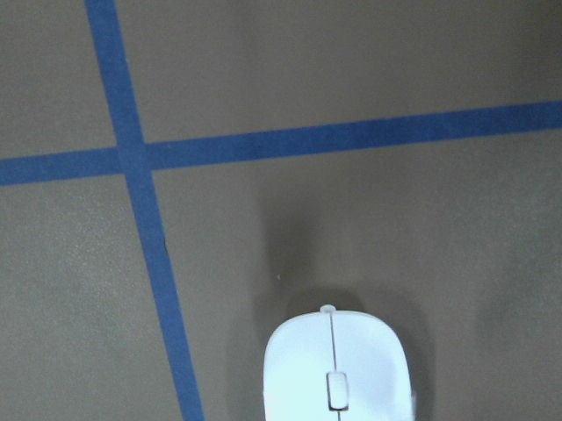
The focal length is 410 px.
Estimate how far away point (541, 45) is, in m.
0.136
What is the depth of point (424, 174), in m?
0.152
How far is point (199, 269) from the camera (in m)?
0.167
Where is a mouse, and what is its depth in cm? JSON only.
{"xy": [336, 364], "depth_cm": 15.2}
